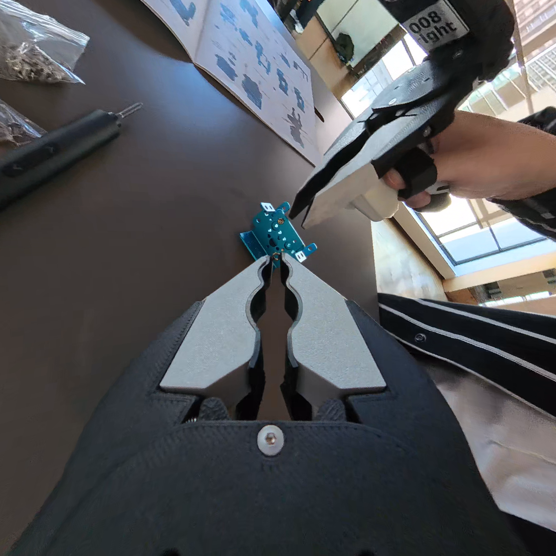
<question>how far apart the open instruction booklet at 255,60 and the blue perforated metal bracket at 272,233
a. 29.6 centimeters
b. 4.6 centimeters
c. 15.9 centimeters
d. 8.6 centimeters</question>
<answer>a</answer>
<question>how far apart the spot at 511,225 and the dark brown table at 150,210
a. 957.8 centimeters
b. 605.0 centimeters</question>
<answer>b</answer>
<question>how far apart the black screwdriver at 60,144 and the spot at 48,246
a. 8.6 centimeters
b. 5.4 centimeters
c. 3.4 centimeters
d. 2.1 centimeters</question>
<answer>b</answer>
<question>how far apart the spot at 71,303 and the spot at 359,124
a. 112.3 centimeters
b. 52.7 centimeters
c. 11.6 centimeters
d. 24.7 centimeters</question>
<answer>d</answer>
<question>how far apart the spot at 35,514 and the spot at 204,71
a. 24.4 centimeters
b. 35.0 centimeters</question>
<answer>b</answer>
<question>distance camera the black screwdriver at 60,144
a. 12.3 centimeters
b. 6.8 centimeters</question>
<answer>a</answer>
